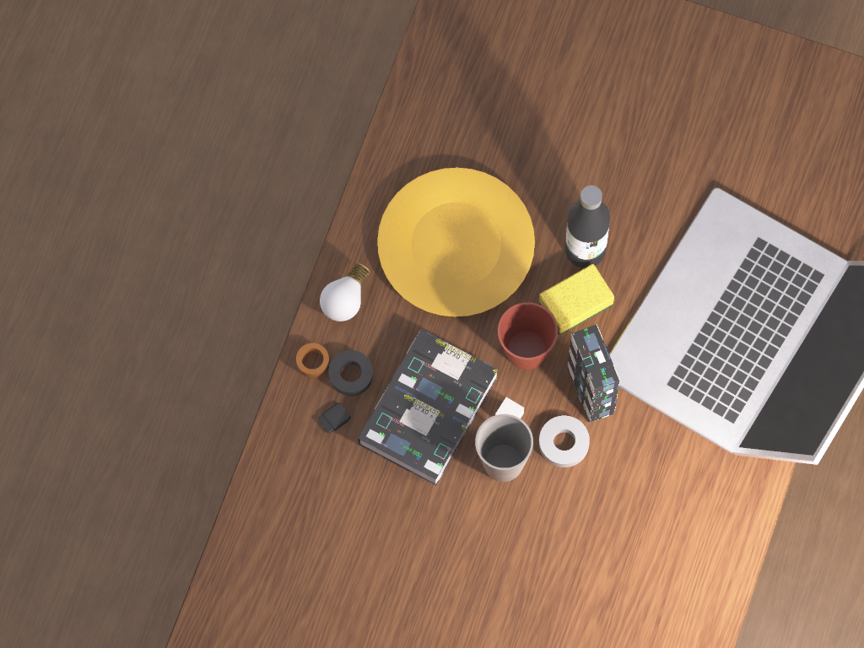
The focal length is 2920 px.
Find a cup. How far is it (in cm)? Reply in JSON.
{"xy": [504, 446], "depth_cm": 417.9}
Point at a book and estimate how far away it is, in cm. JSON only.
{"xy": [428, 407], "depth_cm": 416.5}
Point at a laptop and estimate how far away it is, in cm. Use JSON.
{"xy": [749, 336], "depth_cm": 421.3}
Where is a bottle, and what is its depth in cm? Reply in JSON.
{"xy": [587, 229], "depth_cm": 411.4}
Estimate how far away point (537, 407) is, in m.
4.200
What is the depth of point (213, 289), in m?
4.924
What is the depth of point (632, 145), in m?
4.316
